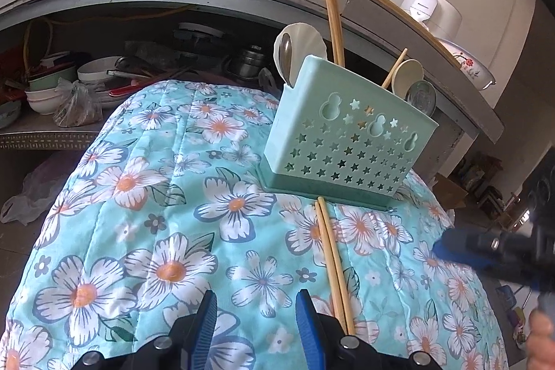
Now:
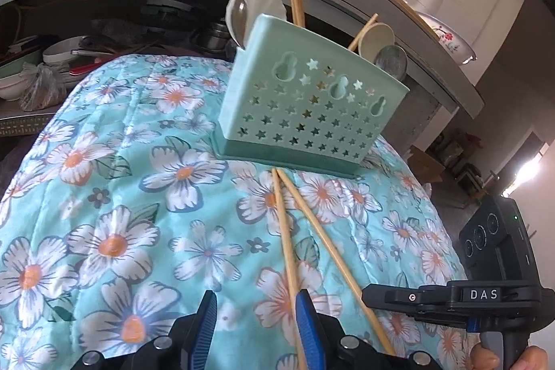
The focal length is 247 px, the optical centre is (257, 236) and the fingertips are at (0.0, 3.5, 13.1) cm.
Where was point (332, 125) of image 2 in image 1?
[369, 161]
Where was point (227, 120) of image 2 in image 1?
[275, 154]
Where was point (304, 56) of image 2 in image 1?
[348, 96]
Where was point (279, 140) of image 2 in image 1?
[322, 175]
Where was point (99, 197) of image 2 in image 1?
[154, 223]
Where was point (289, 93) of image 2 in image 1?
[333, 131]
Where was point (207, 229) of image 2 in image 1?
[260, 260]
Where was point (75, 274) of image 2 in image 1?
[133, 297]
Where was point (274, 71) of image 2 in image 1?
[321, 111]
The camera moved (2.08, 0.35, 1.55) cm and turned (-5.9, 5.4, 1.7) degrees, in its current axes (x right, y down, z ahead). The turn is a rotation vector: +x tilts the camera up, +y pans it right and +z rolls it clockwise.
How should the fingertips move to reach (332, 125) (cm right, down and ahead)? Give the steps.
In image 1: (369, 161)
Lens distortion: too large to triangulate
Estimated depth ≈ 22.9 cm
Right of the camera ≈ 7.7 cm
Down from the camera ≈ -11.4 cm
Offset = (right, down, depth) - fingertips = (7.7, -11.4, 22.9) - (0.0, 3.5, 13.1) = (7.7, -14.9, 9.8) cm
Would closing now pinch that exact spot? no
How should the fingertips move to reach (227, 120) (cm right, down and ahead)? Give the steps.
In image 1: (275, 154)
Lens distortion: too large to triangulate
Estimated depth ≈ 20.9 cm
Right of the camera ≈ -2.7 cm
Down from the camera ≈ -10.7 cm
Offset = (right, down, depth) - fingertips = (-2.7, -10.7, 20.9) - (0.0, 3.5, 13.1) = (-2.7, -14.2, 7.8) cm
Would closing now pinch that exact spot? no
